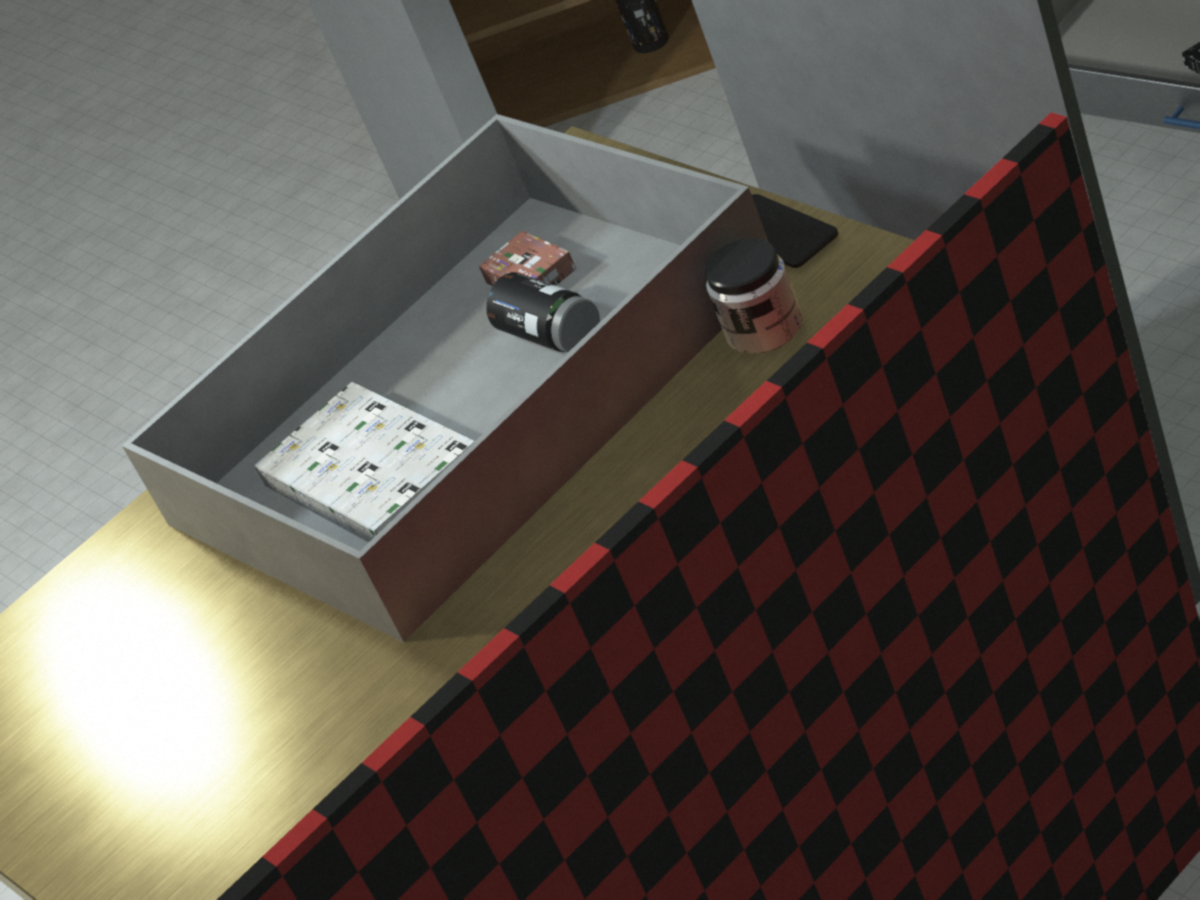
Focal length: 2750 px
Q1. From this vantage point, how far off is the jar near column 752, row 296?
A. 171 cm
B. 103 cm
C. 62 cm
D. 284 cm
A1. D.

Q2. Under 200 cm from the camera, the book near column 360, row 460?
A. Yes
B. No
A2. B.

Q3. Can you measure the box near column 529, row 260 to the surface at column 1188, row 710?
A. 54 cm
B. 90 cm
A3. B.

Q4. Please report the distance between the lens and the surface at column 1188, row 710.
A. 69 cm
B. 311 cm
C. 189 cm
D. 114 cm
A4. B.

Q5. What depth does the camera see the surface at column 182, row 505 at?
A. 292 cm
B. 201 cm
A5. A.

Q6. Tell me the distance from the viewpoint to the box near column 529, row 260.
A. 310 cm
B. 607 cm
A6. A.

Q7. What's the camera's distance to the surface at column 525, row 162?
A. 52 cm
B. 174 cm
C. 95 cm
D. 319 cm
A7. D.

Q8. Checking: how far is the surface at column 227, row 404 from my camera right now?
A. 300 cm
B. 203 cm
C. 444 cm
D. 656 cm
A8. A.

